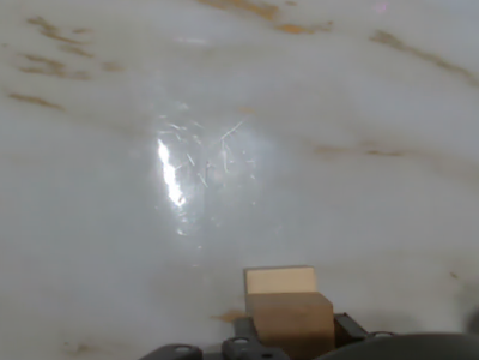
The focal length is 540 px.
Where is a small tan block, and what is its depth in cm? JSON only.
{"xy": [267, 280], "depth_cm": 22.3}
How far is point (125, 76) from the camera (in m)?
0.272
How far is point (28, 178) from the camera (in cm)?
26.9
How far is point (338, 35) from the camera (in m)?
0.271
